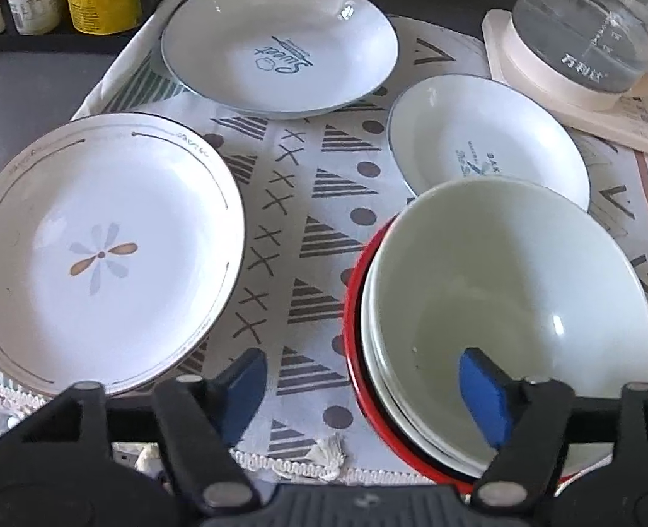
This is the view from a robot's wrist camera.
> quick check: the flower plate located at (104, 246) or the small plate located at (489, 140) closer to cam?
flower plate
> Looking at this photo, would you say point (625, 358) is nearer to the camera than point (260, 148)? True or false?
True.
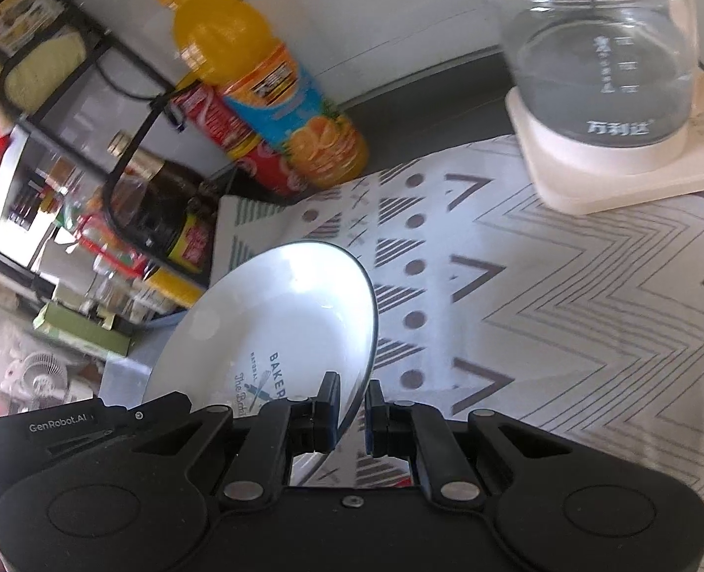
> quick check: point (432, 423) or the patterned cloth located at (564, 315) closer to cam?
point (432, 423)
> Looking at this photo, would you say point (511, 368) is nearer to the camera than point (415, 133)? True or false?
True.
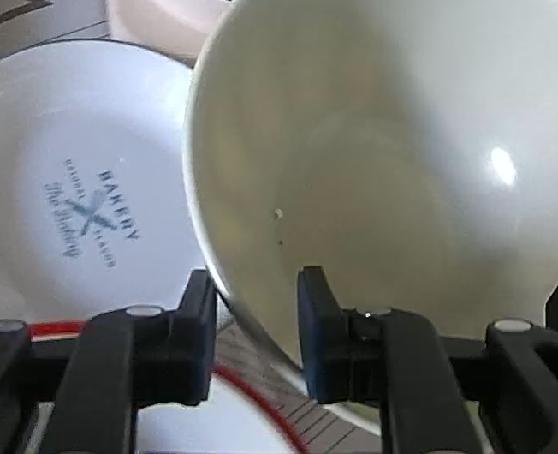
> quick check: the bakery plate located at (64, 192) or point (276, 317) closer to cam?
point (276, 317)
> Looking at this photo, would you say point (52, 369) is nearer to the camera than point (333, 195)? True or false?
True.
